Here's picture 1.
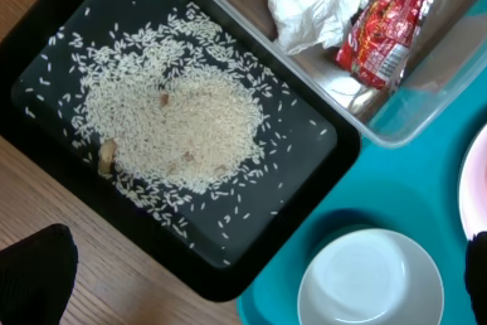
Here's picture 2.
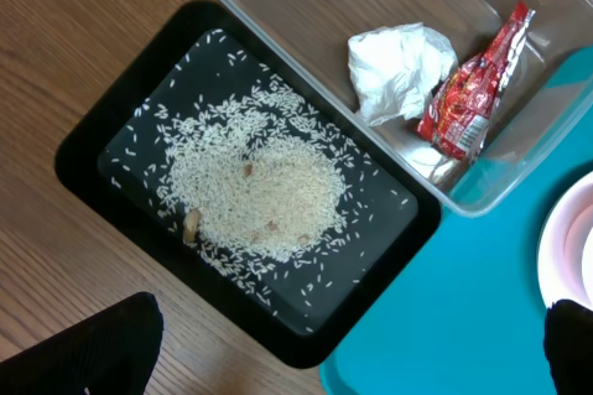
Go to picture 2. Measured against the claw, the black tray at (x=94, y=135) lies left.
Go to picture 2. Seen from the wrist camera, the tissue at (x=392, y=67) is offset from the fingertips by 0.028 m right.
